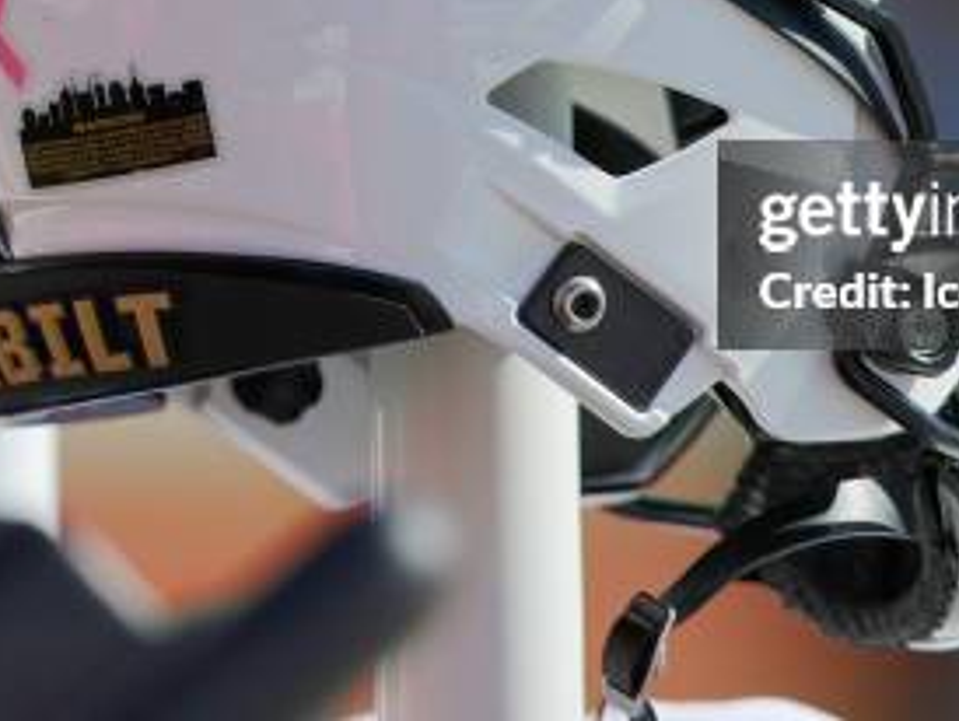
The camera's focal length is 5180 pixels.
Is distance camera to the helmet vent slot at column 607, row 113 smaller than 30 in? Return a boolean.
False
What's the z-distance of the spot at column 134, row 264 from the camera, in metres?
1.159
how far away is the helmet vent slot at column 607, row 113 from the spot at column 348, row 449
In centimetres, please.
10.9
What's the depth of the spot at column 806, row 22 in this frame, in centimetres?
116.8
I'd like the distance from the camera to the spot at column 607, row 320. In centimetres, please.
115.2
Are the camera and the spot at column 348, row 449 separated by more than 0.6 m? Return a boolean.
True
